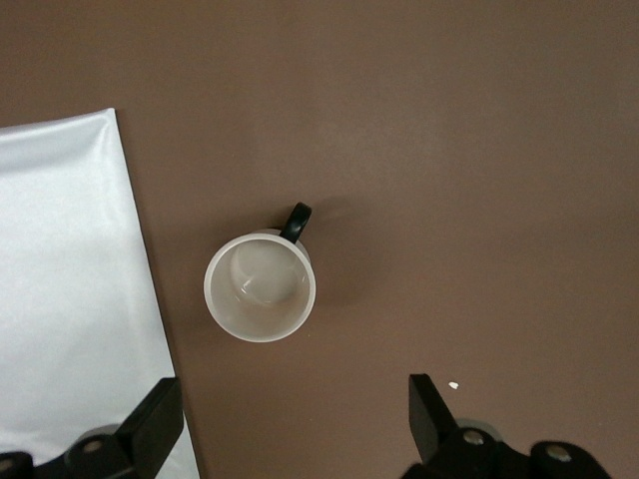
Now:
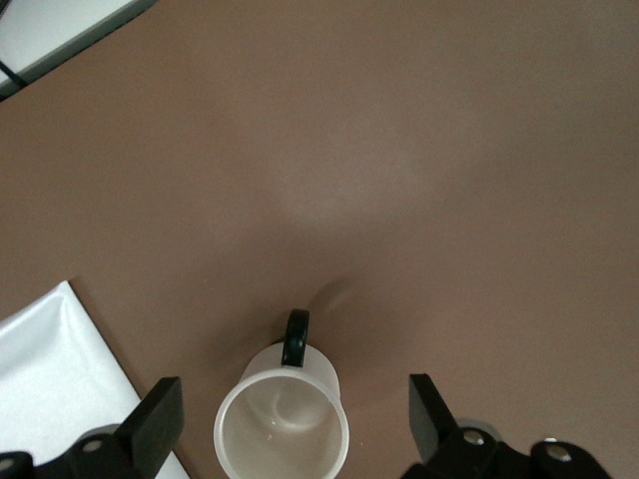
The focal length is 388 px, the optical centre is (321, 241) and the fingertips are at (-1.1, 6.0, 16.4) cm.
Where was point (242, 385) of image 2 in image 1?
[241, 239]
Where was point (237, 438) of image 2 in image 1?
[218, 285]
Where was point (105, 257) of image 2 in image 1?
[154, 102]
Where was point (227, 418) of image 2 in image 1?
[218, 264]
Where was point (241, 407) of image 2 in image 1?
[228, 264]
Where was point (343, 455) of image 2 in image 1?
[300, 323]
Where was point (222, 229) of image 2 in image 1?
[261, 116]
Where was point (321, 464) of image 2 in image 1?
[279, 325]
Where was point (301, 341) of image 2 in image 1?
[299, 227]
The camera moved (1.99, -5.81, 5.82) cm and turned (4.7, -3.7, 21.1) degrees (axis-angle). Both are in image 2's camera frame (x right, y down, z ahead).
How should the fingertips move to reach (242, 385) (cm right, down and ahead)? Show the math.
Match in image 1: (241, 239)
Lens distortion: small
With the camera's turn undone = (241, 239) rotated by (-4.7, 3.7, -21.1) degrees = (276, 294)
Shift in y = 294 - 385 = -91 px
Pixels from centre = 294 - 241 = 53 px
Depth = (focal length · move down - pixels from centre · move ahead) / shift = (388 · (-5.81) - 53 · 5.82) / (-91) = (-2254.28 - 308.46) / (-91) = -2562.74 / (-91) = 28.2 cm
Right of the camera ≈ -5.8 cm
Down from the camera ≈ 10.6 cm
From the fingertips = (right, down, depth) - fingertips = (-5.8, 10.6, 28.2) - (-1.1, 6.0, 16.4) = (-4.7, 4.6, 11.8) cm
Would the fingertips close on that exact spot? no
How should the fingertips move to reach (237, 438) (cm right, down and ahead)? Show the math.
Match in image 1: (218, 285)
Lens distortion: small
With the camera's turn undone = (218, 285) rotated by (-4.7, 3.7, -21.1) degrees = (271, 346)
Shift in y = 346 - 438 = -92 px
Pixels from centre = 346 - 241 = 105 px
Depth = (focal length · move down - pixels from centre · move ahead) / shift = (388 · (-5.81) - 105 · 5.82) / (-92) = (-2254.28 - 611.1) / (-92) = -2865.38 / (-92) = 31.1 cm
Right of the camera ≈ -6.9 cm
Down from the camera ≈ 16.0 cm
From the fingertips = (right, down, depth) - fingertips = (-6.9, 16.0, 31.1) - (-1.1, 6.0, 16.4) = (-5.8, 10.0, 14.7) cm
Would the fingertips close on that exact spot? no
